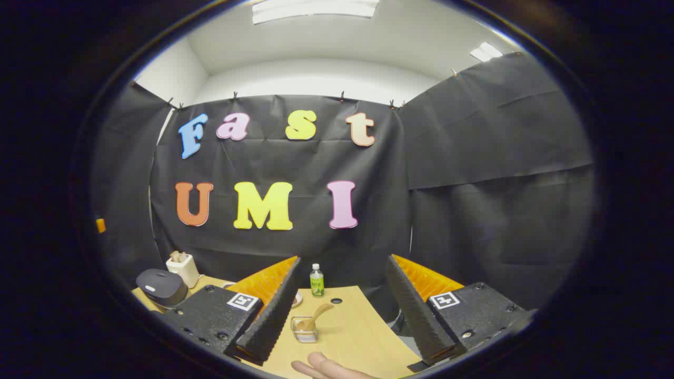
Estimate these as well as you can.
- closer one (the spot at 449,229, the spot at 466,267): The spot at 466,267
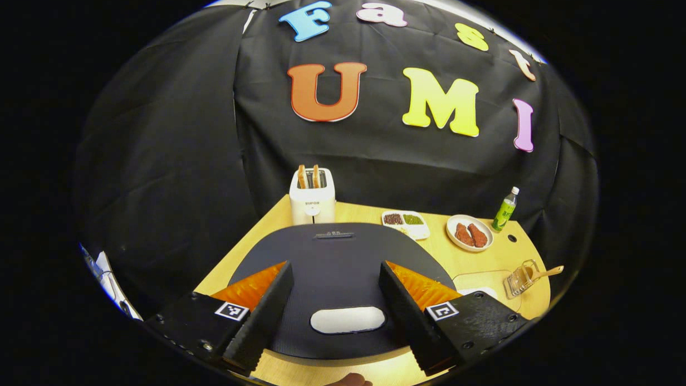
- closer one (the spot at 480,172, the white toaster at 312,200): The white toaster at 312,200
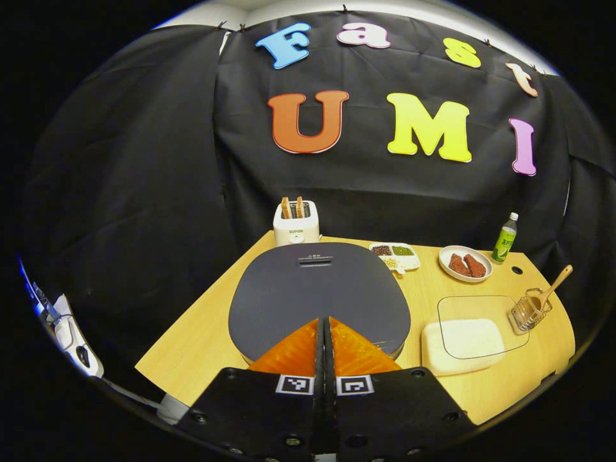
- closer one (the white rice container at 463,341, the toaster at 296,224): The white rice container
